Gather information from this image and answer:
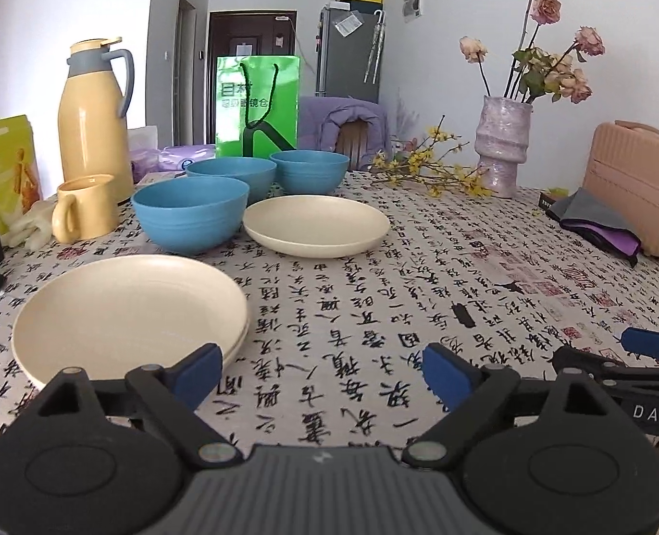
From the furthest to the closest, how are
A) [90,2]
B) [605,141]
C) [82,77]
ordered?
[90,2]
[605,141]
[82,77]

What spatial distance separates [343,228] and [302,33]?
4.78 metres

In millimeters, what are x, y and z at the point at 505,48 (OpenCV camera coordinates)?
(735, -904, 1153)

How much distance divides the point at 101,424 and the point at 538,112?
4.514ft

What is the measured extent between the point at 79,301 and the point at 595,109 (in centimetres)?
121.0

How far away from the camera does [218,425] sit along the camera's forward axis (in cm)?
20.5

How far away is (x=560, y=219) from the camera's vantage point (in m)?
0.63

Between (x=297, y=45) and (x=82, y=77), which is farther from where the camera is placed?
(x=297, y=45)

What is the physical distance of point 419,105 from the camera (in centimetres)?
214.6

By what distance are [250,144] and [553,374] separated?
66.6 centimetres

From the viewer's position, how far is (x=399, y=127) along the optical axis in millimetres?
2534

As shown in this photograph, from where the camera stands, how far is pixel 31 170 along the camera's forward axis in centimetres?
47.2

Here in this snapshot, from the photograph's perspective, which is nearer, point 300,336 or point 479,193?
point 300,336

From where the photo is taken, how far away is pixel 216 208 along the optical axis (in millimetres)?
367

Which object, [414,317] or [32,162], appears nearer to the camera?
[414,317]

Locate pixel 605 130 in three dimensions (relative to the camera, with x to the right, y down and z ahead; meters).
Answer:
(0.644, -0.313, 0.603)

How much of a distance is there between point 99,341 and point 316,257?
0.816 feet

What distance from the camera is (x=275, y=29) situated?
4.08 metres

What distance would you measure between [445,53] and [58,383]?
2.18m

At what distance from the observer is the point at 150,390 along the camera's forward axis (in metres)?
0.08

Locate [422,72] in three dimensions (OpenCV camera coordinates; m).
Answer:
(0.613, -1.272, 2.050)

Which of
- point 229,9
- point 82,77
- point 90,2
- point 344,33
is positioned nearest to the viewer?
point 82,77

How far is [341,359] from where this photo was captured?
0.27m
